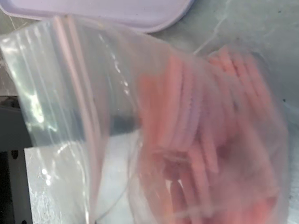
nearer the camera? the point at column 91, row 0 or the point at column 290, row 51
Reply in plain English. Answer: It looks like the point at column 290, row 51 is nearer.
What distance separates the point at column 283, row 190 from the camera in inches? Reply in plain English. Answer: 7.2 inches.
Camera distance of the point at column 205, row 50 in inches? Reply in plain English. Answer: Depth: 7.7 inches.
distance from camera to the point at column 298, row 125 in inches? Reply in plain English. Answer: I'd estimate 7.1 inches.
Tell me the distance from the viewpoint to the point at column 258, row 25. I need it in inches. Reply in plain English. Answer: It's roughly 7.2 inches from the lens.
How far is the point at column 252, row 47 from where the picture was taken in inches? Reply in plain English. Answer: About 7.3 inches.
